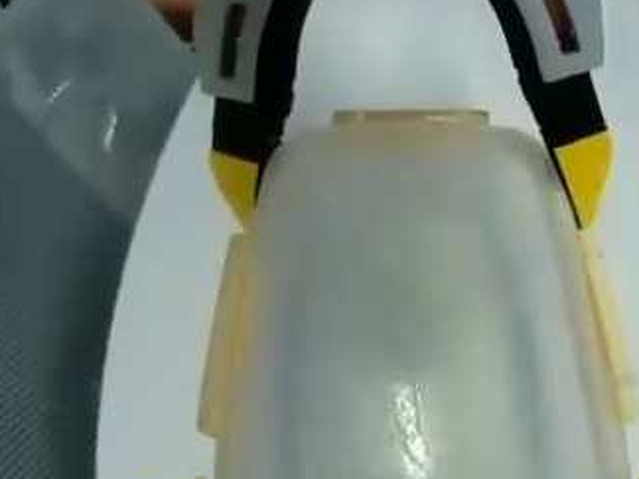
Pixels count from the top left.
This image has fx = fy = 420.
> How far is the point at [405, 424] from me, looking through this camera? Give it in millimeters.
91 mm from the camera.
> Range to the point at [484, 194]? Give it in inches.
Looks like 5.0 in.
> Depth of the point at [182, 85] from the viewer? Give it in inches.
Depth: 14.1 in.
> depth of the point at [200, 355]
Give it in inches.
Its depth is about 7.6 in.
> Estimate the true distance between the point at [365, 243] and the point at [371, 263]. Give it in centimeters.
Looks like 0.7 cm.
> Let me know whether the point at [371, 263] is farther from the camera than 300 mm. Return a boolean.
false
